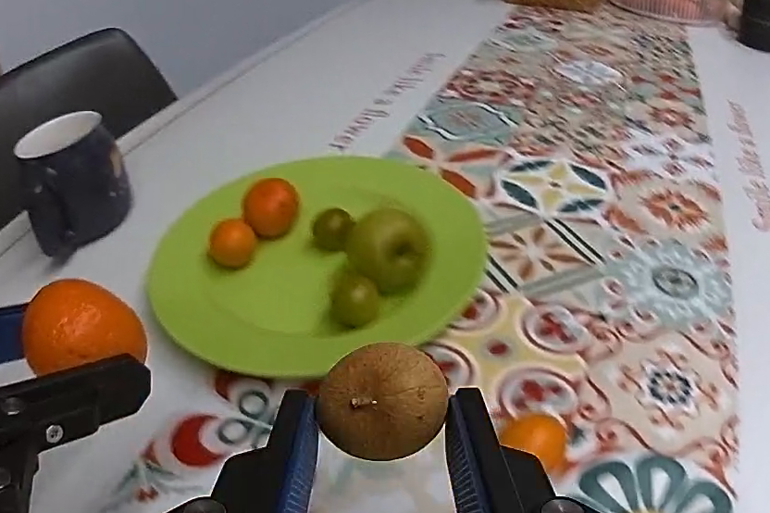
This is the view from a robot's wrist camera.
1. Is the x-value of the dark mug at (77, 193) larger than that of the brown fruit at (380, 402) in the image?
no
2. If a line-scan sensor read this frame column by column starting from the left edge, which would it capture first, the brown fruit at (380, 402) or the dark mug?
the dark mug
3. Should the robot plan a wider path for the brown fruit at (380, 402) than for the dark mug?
no
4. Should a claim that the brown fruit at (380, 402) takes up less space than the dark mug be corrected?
no
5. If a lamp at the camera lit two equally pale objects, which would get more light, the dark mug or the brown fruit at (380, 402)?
the brown fruit
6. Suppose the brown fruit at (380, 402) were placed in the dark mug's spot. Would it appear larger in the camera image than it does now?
no
